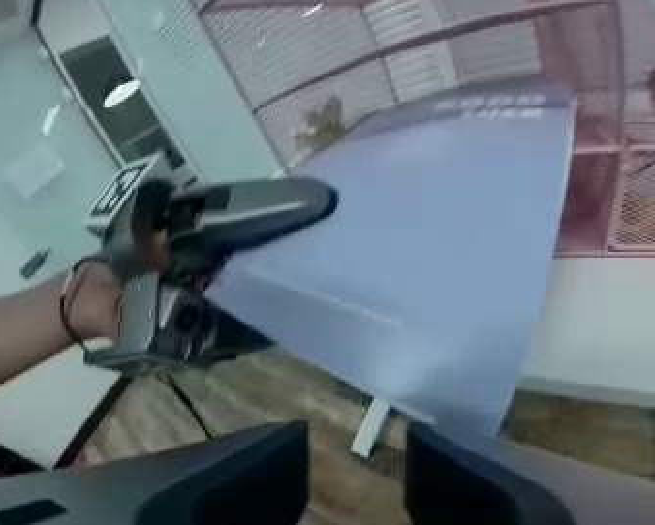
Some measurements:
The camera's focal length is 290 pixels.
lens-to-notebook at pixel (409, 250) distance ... 0.126 metres
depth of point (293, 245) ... 0.166 metres
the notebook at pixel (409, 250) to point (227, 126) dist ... 1.081 metres
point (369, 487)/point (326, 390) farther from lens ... point (326, 390)
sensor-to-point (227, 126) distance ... 1.006 metres
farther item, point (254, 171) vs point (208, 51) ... point (254, 171)
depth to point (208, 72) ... 0.882 metres
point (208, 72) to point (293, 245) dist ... 1.029 metres
